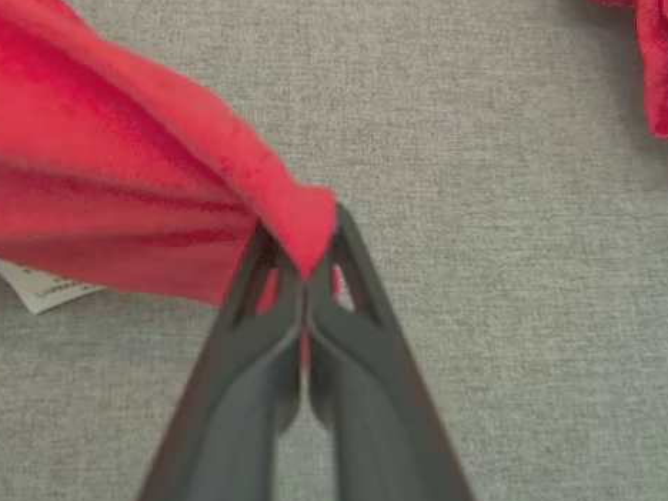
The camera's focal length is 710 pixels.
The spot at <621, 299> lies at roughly 0.21 m from the camera.
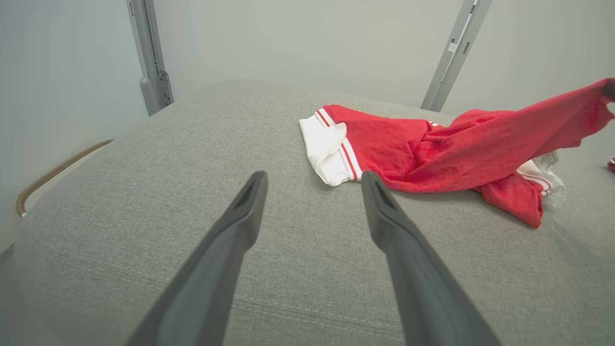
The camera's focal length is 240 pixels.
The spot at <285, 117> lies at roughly 0.39 m from the camera.
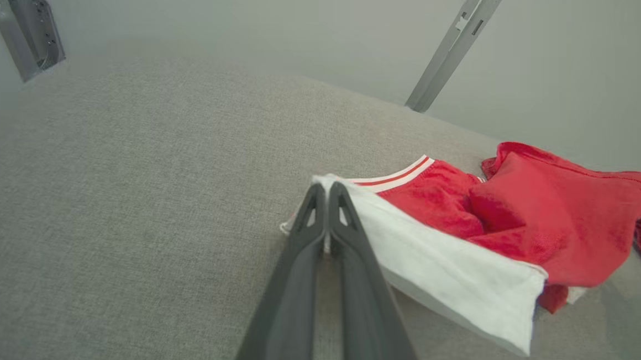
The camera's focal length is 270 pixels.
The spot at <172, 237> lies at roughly 0.20 m from the camera.
